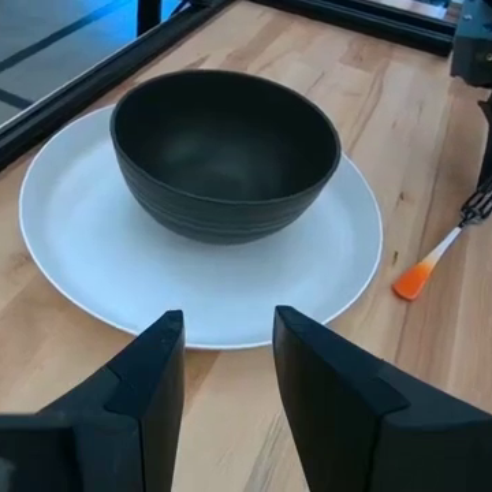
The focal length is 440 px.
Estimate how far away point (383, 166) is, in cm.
40.2
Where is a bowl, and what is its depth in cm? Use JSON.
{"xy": [222, 151], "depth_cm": 33.9}
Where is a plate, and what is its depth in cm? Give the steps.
Pixel: (73, 260)
Endpoints: (19, 200), (374, 271)
Size in the image = sqrt((374 - 19)^2 + (271 - 200)^2) = 362 px
Actual size: about 24.1 cm
Distance = focal length * actual size / size in the image = 440 * 24.1 / 362 = 29.3 cm
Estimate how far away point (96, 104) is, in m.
0.421
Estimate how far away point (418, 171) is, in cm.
40.2
